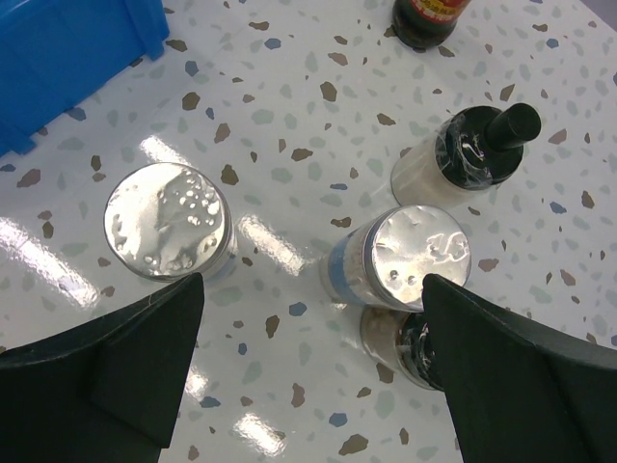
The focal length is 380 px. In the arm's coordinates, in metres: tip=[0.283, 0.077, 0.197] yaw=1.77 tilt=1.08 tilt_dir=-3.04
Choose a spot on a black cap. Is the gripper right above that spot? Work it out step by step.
Black cap: at (472, 154)
Where the gripper would land: (277, 298)
Offset right in the picture ≈ 0.121 m
Offset up in the picture ≈ 0.093 m
Picture right, in the arm's axes = (cos(yaw), sin(yaw)) = (cos(1.77), sin(1.77)) = (-0.198, 0.980)
Picture up, in the arm's axes = (-sin(yaw), cos(yaw)) = (-0.980, -0.198)
Move = offset right × picture right + offset up × picture up = 0.121 × (-0.198, 0.980) + 0.093 × (-0.980, -0.198) = (-0.115, 0.100) m
New position = tip + move = (0.283, 0.077) + (-0.115, 0.100) = (0.168, 0.177) m
Distance to move = √((-0.115)² + 0.100²) = 0.152 m
Lined up (within 0.02 m)? 0.152 ≥ 0.02, so no
